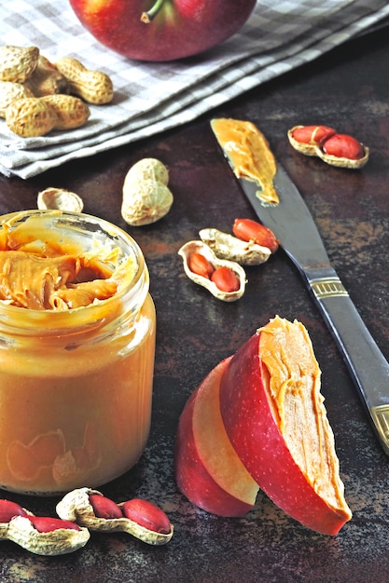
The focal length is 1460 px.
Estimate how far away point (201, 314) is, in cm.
54.9
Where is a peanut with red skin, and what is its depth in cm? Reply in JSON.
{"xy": [51, 523], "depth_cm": 43.5}
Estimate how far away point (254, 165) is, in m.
0.637
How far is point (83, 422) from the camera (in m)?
0.440
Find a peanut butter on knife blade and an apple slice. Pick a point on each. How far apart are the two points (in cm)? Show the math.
Peanut butter on knife blade: at (248, 155), depth ≈ 64.2 cm
Apple slice: at (284, 425), depth ≈ 43.8 cm
Offset across the image ≈ 10.0 cm
Depth offset = 64.2 - 43.8 = 20.4 cm
Distance = sqrt(offset across the image^2 + depth offset^2) = sqrt(10.0^2 + 20.4^2) = 22.7 cm
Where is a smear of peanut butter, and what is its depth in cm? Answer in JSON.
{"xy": [300, 406], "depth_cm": 45.1}
